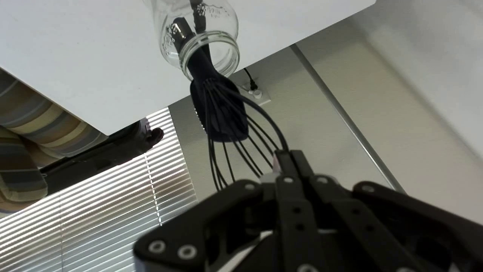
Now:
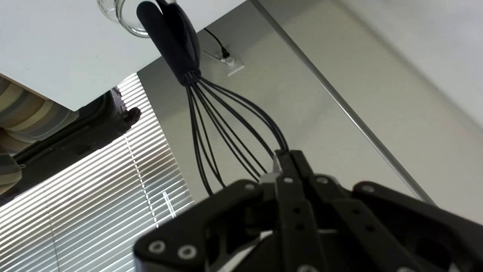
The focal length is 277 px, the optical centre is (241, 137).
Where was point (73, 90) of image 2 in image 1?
[109, 117]
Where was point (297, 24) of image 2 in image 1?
[327, 64]
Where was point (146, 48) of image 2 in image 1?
[185, 84]
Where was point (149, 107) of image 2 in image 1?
[172, 129]
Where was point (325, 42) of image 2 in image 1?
[353, 84]
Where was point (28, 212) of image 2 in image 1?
[41, 220]
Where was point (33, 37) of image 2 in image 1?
[84, 69]
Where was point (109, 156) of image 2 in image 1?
[127, 173]
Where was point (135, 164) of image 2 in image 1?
[151, 183]
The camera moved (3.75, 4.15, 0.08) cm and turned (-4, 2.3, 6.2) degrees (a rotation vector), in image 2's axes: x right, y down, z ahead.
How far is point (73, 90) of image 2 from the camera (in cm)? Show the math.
Same point in image 1: (109, 117)
Lens distortion: small
Without the rotation = (109, 117) rotated by (4, -2.3, -6.2) degrees = (92, 112)
Disparity in y = 112 - 90 = 22 px
Pixels from centre = 112 - 137 = -25 px
Depth = (focal length * move down - pixels from centre * move ahead) / disparity = (277 * 4.15 - (-25) * 0.08) / 22 = (1149.55 - (-2)) / 22 = 1151.55 / 22 = 52.3 cm
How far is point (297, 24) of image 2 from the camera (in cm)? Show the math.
Same point in image 1: (327, 64)
Lens distortion: small
Without the rotation = (327, 64) rotated by (4, -2.3, -6.2) degrees = (307, 35)
Disparity in y = 35 - 24 = 11 px
Pixels from centre = 35 - 137 = -102 px
Depth = (focal length * move down - pixels from centre * move ahead) / disparity = (277 * 4.15 - (-102) * 0.08) / 11 = (1149.55 - (-8.16)) / 11 = 1157.71 / 11 = 105.2 cm
